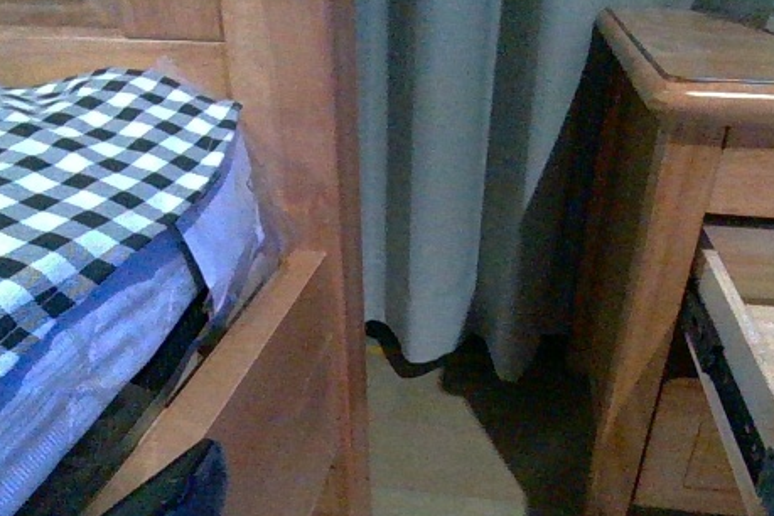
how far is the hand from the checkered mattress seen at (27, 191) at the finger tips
0.237 metres
